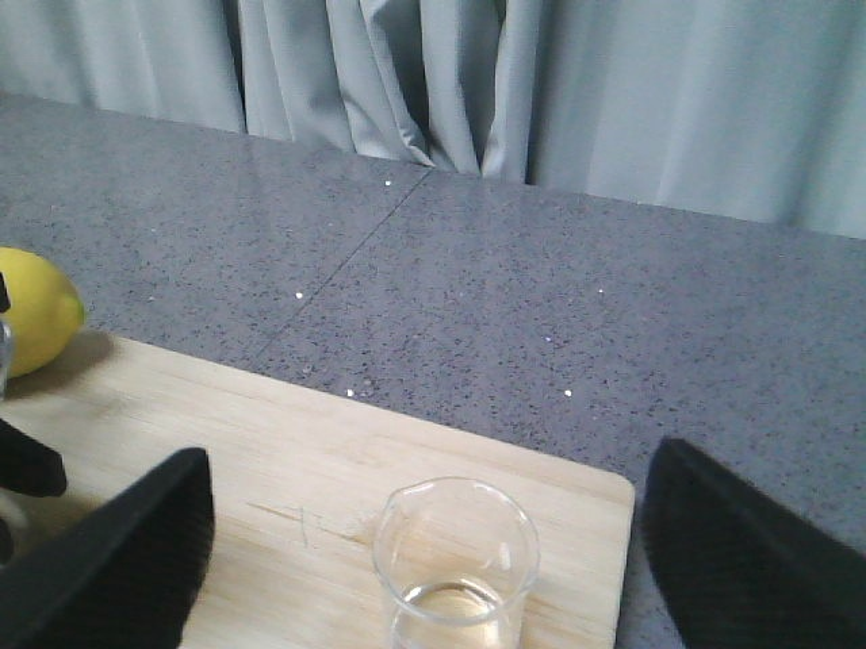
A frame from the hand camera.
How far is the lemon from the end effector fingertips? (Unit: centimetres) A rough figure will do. Roughly 27 centimeters.
